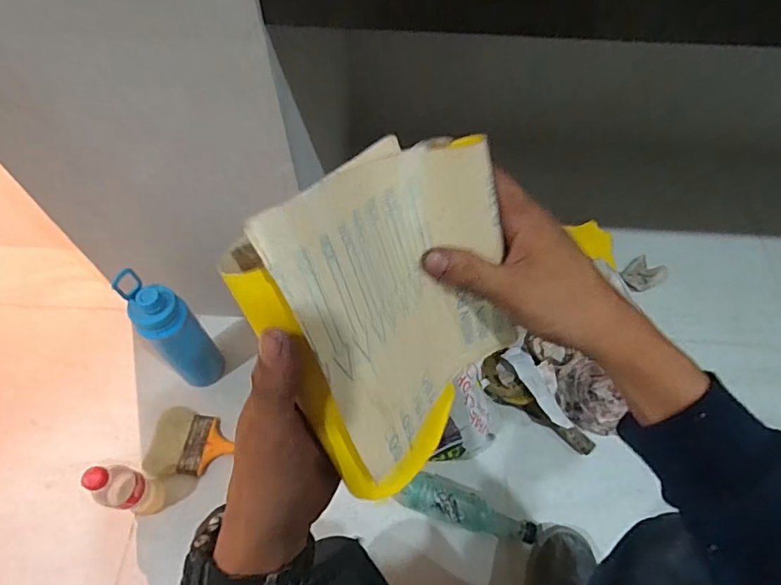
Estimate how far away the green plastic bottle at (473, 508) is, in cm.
77.9
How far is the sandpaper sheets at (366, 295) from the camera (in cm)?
27.5
